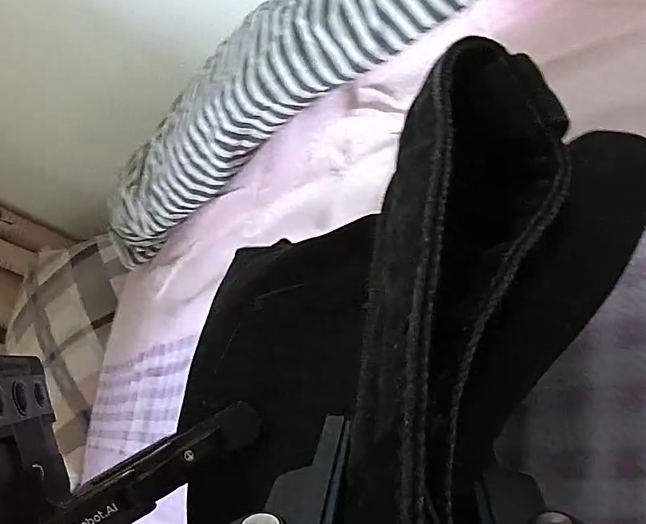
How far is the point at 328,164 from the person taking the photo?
40.2 centimetres

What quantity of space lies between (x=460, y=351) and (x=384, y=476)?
0.031m

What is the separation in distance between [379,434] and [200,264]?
49.2 centimetres

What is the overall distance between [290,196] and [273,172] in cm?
7.0

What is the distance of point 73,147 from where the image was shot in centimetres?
81.8

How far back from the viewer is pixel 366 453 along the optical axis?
90 mm

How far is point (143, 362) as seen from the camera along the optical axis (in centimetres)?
59.2

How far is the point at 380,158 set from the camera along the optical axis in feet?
1.127

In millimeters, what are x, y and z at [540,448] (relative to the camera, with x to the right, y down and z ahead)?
(79, 69, 161)

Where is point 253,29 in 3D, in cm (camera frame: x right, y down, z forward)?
(-8.1, -24.7, 48.4)

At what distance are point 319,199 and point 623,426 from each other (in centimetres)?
28.8

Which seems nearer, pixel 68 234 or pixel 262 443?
pixel 262 443

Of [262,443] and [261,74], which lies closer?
[262,443]

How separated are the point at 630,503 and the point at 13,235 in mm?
1184

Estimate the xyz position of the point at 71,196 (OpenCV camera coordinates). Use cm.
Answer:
(-53.8, -14.5, 94.9)

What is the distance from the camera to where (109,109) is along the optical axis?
2.414 feet

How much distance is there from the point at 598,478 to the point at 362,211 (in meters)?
0.231

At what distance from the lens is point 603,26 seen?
0.736ft

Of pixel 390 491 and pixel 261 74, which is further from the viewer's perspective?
pixel 261 74

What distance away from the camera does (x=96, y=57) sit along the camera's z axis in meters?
0.645

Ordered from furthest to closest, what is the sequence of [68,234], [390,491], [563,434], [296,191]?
[68,234]
[296,191]
[563,434]
[390,491]

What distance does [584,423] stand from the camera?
15.2 cm

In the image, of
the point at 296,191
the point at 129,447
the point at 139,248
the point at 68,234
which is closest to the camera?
the point at 296,191
